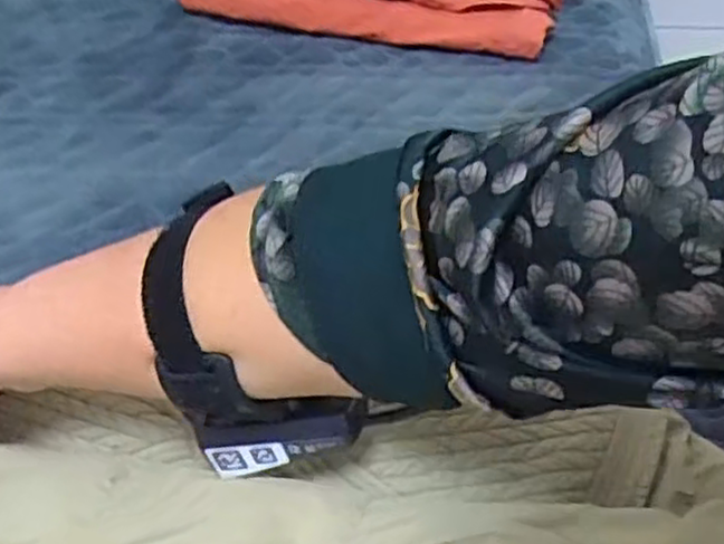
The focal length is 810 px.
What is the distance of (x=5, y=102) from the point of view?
679 mm

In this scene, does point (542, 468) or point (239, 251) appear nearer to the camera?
point (239, 251)

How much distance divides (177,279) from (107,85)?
1.453ft

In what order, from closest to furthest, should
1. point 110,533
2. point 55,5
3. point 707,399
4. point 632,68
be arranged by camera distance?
point 707,399 < point 110,533 < point 632,68 < point 55,5

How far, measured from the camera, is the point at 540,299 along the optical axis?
0.233 metres

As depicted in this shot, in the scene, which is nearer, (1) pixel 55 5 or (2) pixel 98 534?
(2) pixel 98 534

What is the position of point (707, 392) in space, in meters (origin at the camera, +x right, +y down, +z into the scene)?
(0.102, 0.036, 0.233)

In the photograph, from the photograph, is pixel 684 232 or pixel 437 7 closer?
pixel 684 232

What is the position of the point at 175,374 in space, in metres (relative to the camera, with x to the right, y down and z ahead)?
(-0.070, 0.039, 0.317)

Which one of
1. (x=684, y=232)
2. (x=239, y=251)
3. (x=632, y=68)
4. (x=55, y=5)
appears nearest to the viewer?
(x=684, y=232)

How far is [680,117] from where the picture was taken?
199 mm

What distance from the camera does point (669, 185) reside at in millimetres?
198

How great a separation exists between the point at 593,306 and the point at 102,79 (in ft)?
1.909

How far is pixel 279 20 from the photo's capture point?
28.92 inches

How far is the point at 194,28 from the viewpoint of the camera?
0.749m

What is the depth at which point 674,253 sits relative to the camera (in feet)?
0.657

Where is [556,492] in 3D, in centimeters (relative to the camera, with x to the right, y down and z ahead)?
(9.0, 10.1, 37.2)

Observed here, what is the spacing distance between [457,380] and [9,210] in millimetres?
431

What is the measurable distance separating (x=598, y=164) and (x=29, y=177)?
0.508 metres

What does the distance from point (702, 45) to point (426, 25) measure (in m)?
0.677

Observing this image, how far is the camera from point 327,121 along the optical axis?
25.24 inches

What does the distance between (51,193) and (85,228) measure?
0.163 feet

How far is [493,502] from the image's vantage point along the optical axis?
369mm
